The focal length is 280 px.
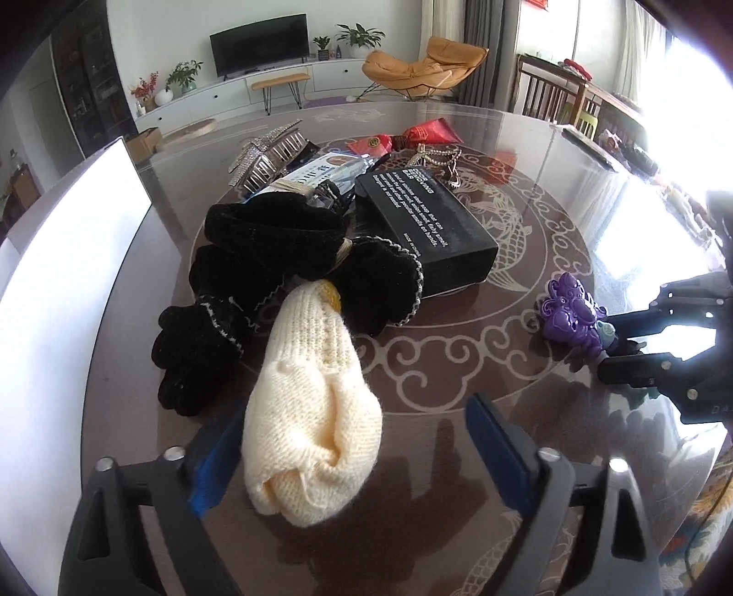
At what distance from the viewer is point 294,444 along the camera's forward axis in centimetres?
7.7

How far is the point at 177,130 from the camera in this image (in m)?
1.850

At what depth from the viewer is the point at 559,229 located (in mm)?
227

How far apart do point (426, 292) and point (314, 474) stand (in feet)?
0.402

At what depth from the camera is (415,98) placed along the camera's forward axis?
1.436 m

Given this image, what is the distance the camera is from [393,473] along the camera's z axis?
12.6 cm

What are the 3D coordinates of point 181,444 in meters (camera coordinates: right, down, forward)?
(-0.107, 0.076, 0.132)

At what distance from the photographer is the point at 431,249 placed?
15.5cm

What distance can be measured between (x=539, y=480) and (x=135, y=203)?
0.400 meters

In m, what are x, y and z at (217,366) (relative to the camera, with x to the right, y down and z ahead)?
(-0.076, 0.026, 0.136)

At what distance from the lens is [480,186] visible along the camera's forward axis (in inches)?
10.28

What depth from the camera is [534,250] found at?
0.209 meters

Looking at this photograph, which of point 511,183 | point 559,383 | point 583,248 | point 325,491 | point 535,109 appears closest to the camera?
point 325,491

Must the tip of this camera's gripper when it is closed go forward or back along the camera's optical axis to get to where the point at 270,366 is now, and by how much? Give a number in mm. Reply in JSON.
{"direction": "back", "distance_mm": 23}

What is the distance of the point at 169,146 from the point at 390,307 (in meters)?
2.731

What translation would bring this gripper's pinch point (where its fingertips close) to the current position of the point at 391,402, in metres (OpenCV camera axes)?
(0.016, 0.010, 0.015)

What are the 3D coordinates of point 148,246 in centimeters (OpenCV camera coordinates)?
(-22.3, -7.5, 22.9)

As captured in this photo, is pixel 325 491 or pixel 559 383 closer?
pixel 325 491

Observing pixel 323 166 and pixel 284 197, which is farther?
pixel 323 166

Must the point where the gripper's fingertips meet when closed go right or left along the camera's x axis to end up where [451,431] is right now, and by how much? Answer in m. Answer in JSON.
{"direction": "right", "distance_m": 0.048}

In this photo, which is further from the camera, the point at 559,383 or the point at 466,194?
the point at 466,194

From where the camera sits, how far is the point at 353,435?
0.283 ft

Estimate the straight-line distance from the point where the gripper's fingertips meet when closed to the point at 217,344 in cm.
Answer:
7.7

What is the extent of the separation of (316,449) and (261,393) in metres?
0.030

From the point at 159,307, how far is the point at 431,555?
250 mm

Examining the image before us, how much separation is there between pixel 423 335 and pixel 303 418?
0.101 meters

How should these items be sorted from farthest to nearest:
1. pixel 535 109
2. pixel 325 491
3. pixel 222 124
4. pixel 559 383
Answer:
pixel 222 124, pixel 535 109, pixel 559 383, pixel 325 491
